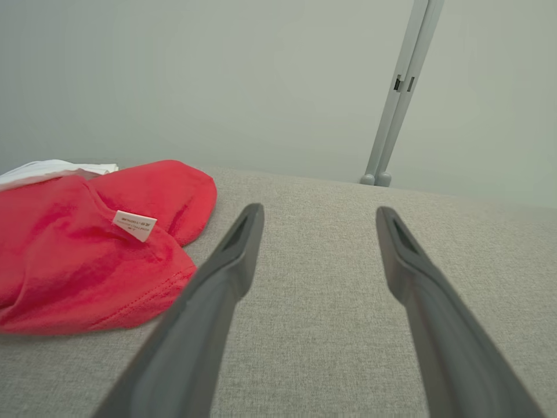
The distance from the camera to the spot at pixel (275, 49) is 57.6 cm.
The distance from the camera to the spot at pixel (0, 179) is 27.3 cm.
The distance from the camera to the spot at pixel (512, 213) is 41.0 cm.
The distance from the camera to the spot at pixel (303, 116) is 65.6 cm.
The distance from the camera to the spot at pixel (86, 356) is 18.9 cm.
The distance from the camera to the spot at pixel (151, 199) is 26.1 cm.
